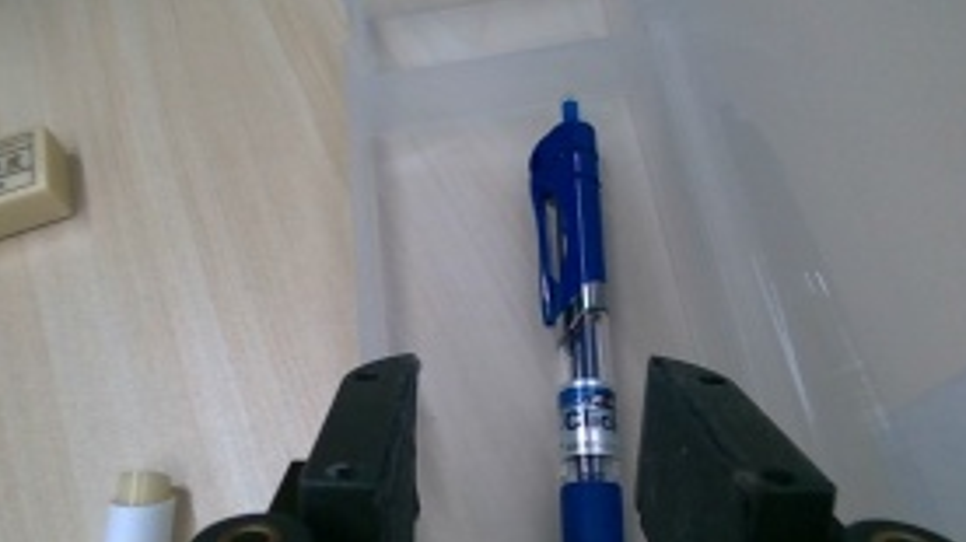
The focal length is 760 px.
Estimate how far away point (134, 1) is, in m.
0.228
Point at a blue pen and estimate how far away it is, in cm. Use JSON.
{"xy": [565, 159], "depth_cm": 17.3}
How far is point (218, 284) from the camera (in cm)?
18.4
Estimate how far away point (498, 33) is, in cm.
20.7
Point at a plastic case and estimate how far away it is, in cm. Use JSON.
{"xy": [894, 54], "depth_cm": 11.1}
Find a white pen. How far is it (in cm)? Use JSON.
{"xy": [141, 508], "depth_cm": 15.1}
